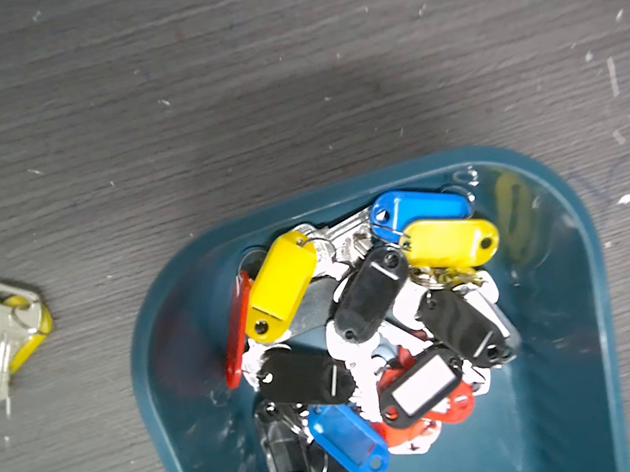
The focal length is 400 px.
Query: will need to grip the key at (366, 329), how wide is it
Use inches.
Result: The real width of the key at (366, 329) is roughly 1in.
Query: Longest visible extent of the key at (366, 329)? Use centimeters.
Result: The actual length of the key at (366, 329) is close to 5cm.
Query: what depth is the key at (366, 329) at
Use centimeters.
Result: The key at (366, 329) is at a depth of 18cm.
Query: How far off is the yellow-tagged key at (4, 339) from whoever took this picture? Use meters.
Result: The range from the camera to the yellow-tagged key at (4, 339) is 0.18m.
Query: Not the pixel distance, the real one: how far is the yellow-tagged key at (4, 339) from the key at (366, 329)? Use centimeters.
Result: Taking depth into account, the yellow-tagged key at (4, 339) and the key at (366, 329) are 16cm apart.
